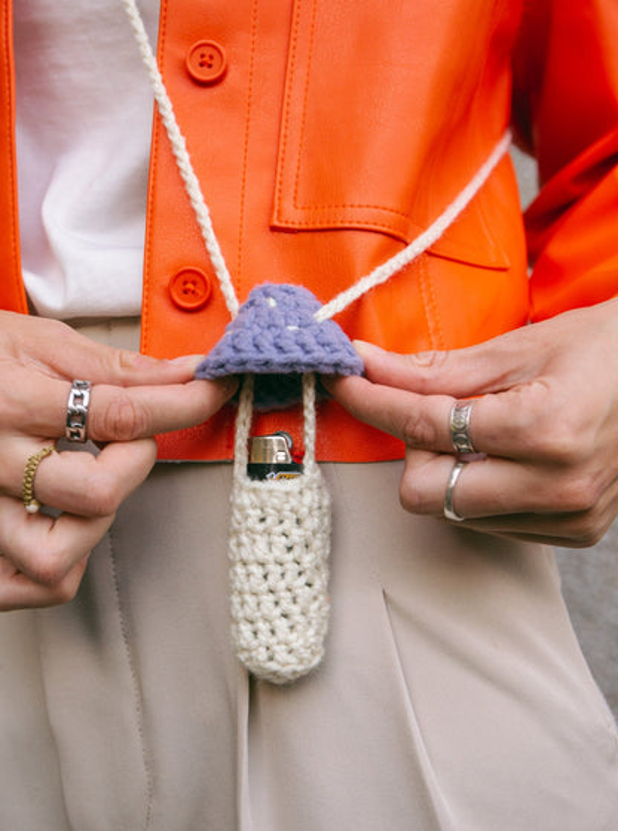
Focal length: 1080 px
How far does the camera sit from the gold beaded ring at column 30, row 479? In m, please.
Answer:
It's about 0.347 metres away.
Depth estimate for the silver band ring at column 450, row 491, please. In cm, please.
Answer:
Somewhere near 34.5 centimetres.
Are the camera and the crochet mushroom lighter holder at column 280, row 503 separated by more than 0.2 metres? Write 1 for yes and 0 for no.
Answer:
1
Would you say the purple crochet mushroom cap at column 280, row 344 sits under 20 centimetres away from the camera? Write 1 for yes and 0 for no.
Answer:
0
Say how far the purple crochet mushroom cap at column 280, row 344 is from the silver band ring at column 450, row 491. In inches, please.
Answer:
Around 2.8 inches, point to point.
